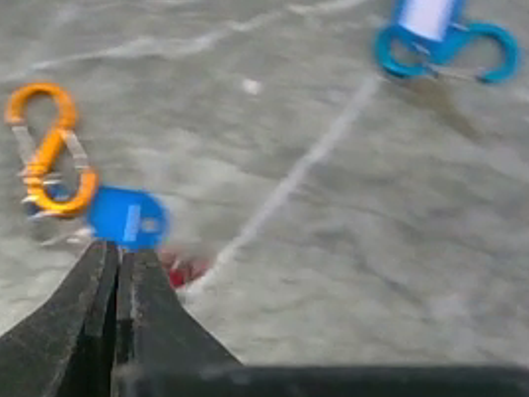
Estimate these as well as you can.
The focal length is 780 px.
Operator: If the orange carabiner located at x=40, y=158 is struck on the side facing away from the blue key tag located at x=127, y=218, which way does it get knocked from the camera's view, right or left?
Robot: Right
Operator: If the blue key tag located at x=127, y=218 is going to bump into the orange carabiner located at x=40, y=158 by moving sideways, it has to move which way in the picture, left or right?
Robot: Left
